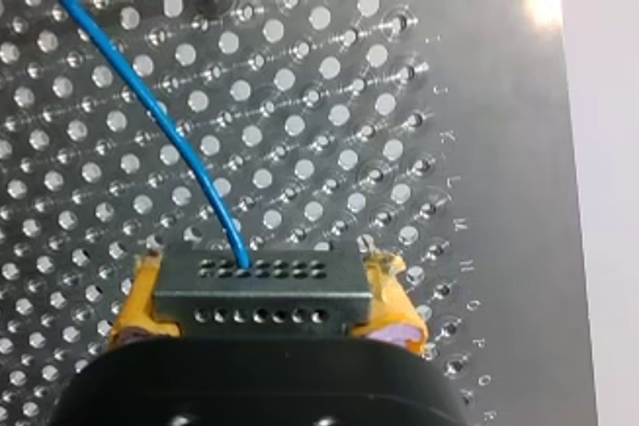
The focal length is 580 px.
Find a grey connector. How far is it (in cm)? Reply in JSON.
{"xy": [256, 278], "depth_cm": 11.9}
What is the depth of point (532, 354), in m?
0.278
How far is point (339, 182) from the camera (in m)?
0.267
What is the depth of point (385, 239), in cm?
27.1
